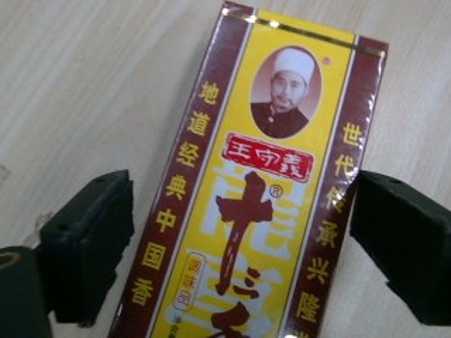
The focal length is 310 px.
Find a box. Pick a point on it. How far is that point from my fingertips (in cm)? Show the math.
Where the fingertips would meet: at (241, 189), depth: about 11.4 cm
Box: at (238, 249), depth: about 9.5 cm
Forward = object depth - fingertip depth = 9.5 - 11.4 = -1.9 cm
Right of the fingertips: about -0.2 cm
Down from the fingertips: about 1.8 cm
Distance = sqrt(forward^2 + right^2 + down^2) = sqrt((-1.9)^2 + (-0.2)^2 + 1.8^2) = 2.6 cm
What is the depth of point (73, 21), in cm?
13.7
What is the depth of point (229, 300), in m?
0.093
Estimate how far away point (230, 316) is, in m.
0.092
